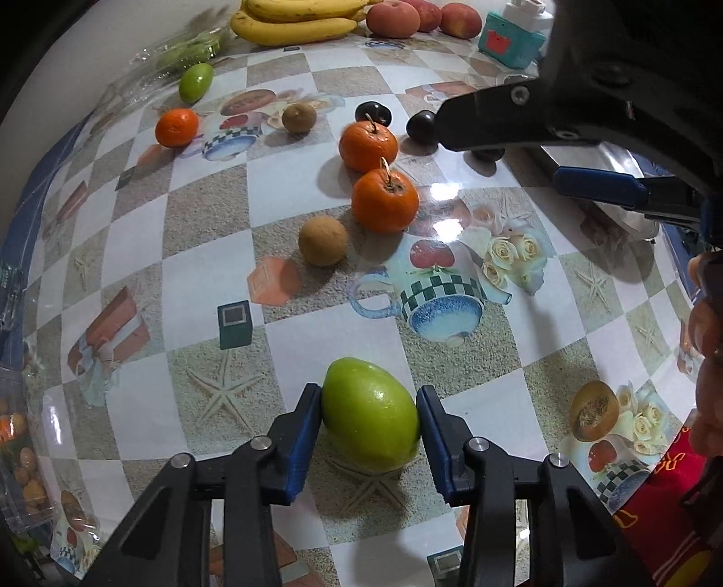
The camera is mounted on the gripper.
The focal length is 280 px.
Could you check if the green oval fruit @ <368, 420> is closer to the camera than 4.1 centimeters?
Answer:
No.
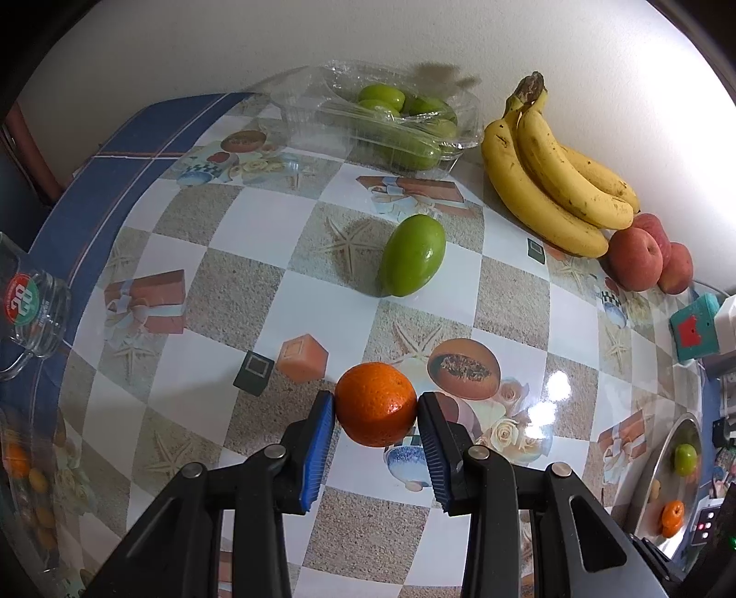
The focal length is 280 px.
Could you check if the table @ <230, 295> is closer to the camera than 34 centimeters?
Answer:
Yes.
